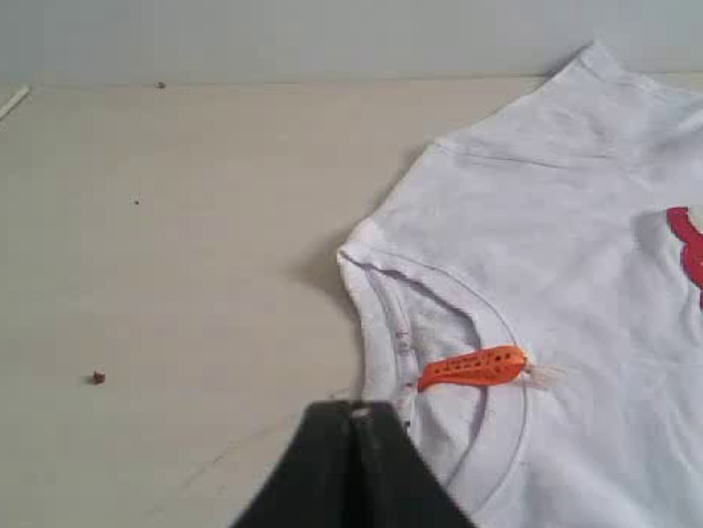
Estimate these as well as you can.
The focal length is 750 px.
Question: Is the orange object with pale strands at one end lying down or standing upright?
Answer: It is lying down on its side.

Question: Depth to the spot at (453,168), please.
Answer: The depth is 539 millimetres.

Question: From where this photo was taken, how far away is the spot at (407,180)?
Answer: That's 528 millimetres.

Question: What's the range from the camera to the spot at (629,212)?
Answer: Depth: 480 millimetres.

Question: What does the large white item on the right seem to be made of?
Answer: It seems to be made of soft fabric.

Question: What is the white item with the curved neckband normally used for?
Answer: Wearing as clothing

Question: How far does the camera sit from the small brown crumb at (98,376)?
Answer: About 386 millimetres.

